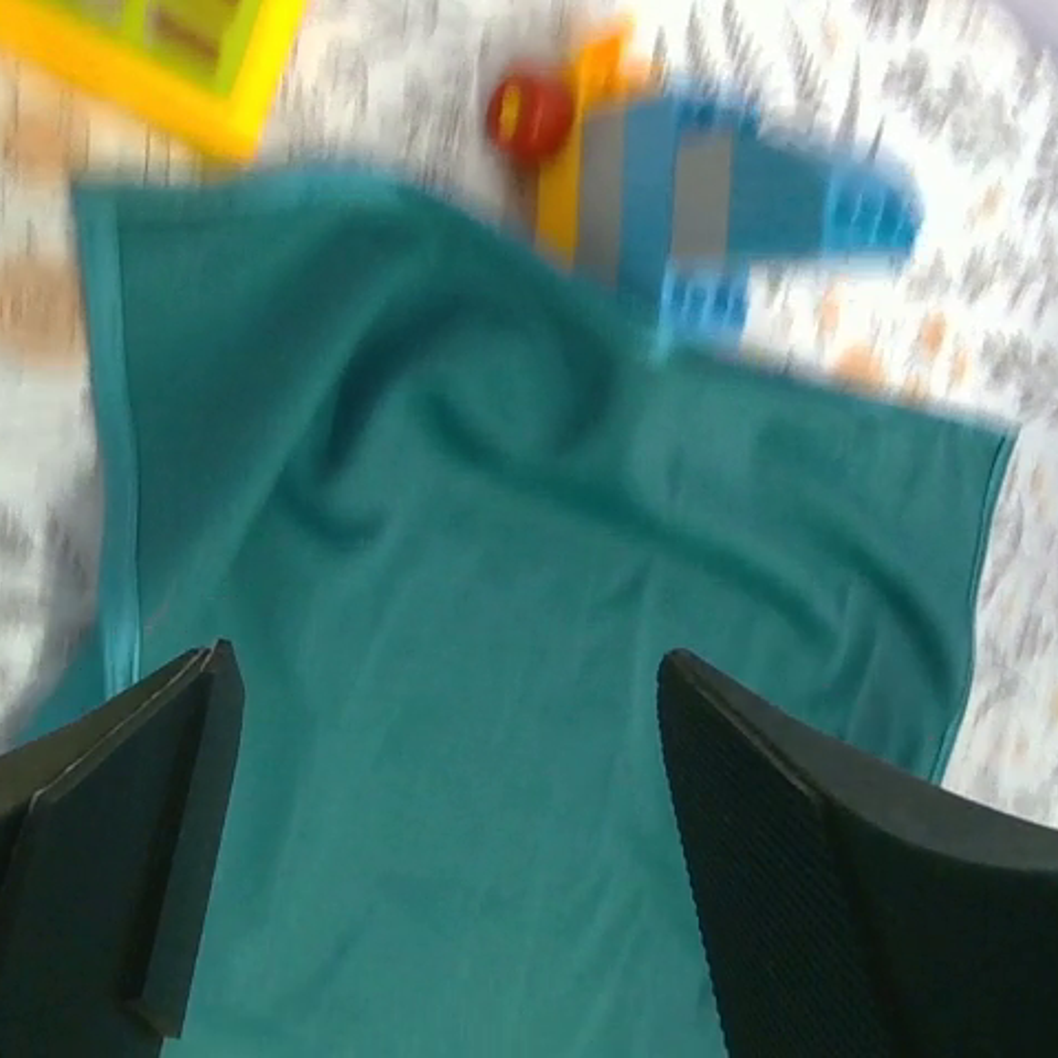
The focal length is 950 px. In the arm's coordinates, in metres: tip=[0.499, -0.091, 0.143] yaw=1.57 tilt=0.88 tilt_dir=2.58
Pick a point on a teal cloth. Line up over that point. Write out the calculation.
Teal cloth: pixel (461, 497)
Spot straight below the gripper: (215, 553)
Gap right in the picture ≈ 0.085 m
Gap up in the picture ≈ 0.008 m
Picture right, in the arm's axes = (cos(yaw), sin(yaw)) = (cos(1.57), sin(1.57)) = (0.001, 1.000)
Picture up, in the arm's axes = (-sin(yaw), cos(yaw)) = (-1.000, 0.001)
Move = gap right × picture right + gap up × picture up = 0.085 × (0.001, 1.000) + 0.008 × (-1.000, 0.001) = (-0.008, 0.085) m
New position = tip + move = (0.499, -0.091) + (-0.008, 0.085) = (0.491, -0.006) m
Length of the move = √((-0.008)² + 0.085²) = 0.085 m
Lined up already (within 0.02 m)? 0.085 ≥ 0.02, so no
